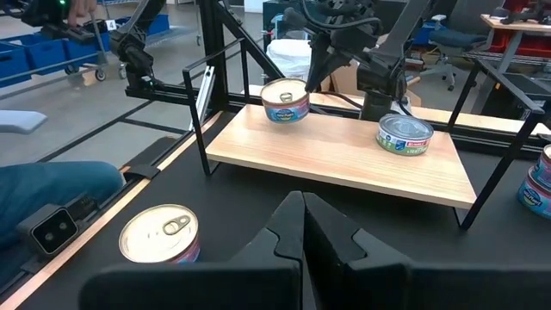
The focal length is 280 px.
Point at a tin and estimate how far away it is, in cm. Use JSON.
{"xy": [159, 233], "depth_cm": 32.0}
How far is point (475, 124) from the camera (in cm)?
60.8
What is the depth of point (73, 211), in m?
0.361
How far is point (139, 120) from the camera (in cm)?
243.9
